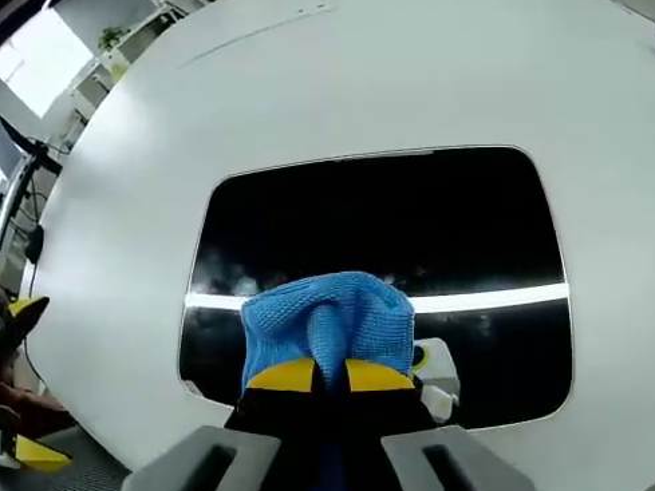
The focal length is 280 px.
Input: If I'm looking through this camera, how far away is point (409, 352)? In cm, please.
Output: Its depth is about 11.1 cm.
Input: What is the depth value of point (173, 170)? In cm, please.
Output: The depth is 24.6 cm.
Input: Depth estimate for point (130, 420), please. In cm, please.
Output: The camera is 15.3 cm from point (130, 420).
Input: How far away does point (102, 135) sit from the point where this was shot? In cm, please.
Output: 40.4 cm, roughly.
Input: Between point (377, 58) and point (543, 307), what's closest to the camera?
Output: Point (543, 307) sits closer.
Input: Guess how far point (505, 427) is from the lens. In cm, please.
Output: It's roughly 9.6 cm from the lens.
